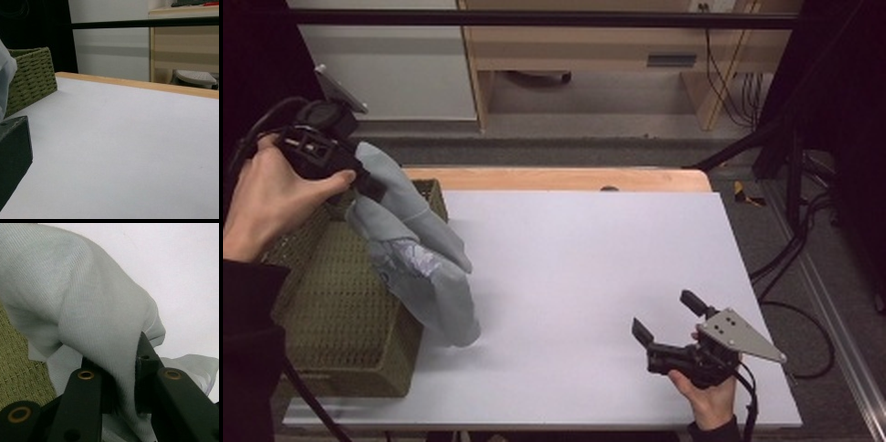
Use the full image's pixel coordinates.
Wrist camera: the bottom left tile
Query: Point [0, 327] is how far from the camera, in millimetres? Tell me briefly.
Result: Point [0, 327] lies at roughly 367 millimetres from the camera.
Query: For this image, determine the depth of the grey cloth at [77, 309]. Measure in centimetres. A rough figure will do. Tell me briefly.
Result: The grey cloth at [77, 309] sits 7 centimetres from the camera.
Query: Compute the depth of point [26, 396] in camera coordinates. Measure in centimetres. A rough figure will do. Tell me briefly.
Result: The camera sees point [26, 396] at a depth of 36 centimetres.
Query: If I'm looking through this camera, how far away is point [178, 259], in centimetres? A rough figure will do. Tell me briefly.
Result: The z-distance from the camera to point [178, 259] is 43 centimetres.
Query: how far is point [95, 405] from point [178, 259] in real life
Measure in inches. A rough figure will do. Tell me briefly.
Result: The 3D distance between point [178, 259] and point [95, 405] comes to 17 inches.
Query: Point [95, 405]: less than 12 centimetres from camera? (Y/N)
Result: Y.
